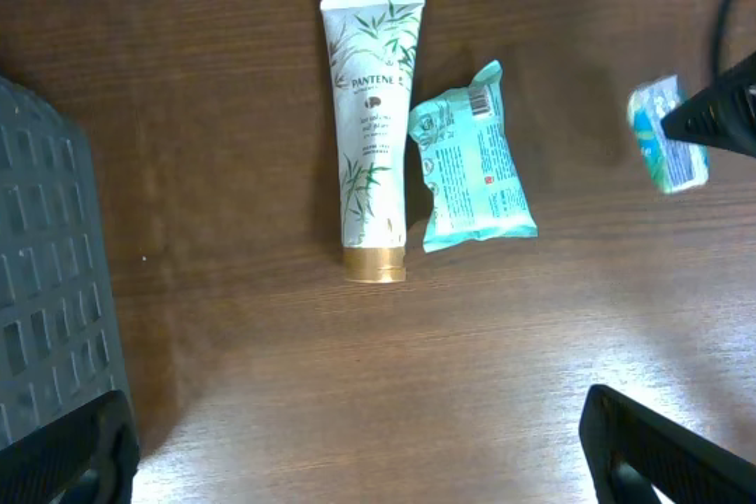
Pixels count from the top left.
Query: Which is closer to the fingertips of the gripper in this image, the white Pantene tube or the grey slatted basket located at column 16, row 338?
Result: The grey slatted basket.
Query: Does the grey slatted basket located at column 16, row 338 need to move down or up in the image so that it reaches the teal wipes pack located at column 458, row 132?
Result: Up.
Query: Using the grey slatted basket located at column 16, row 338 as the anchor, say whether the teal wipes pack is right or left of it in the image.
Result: Right.
